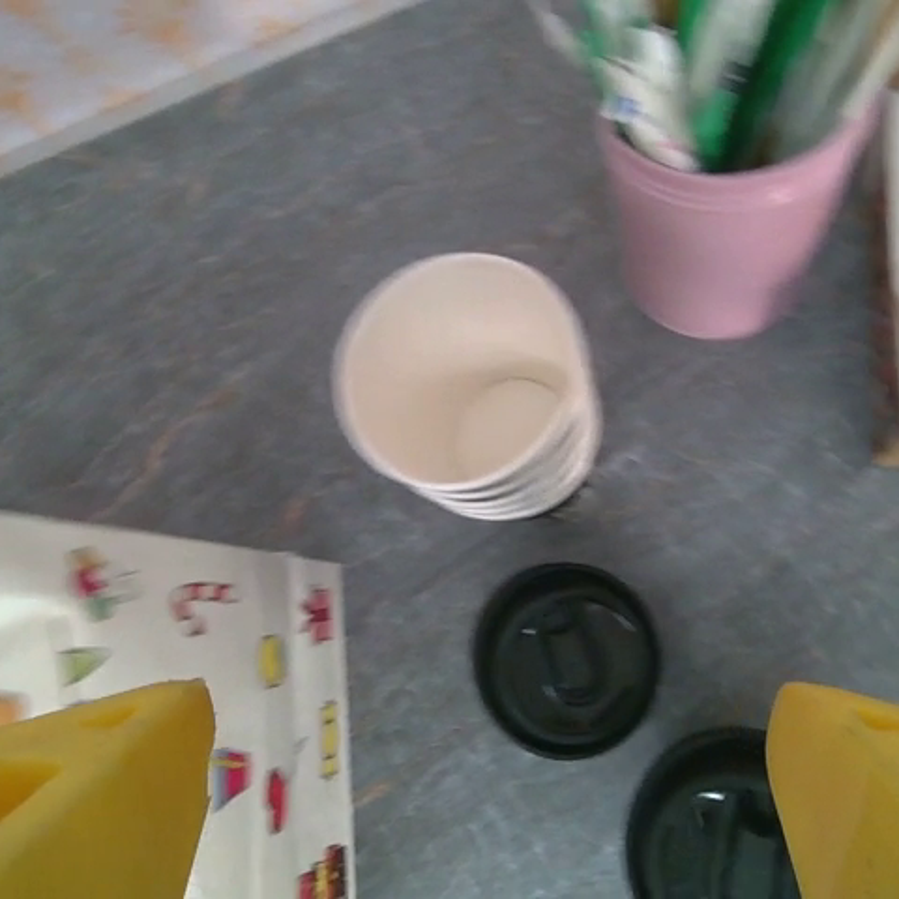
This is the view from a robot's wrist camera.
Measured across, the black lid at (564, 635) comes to 0.084 m.
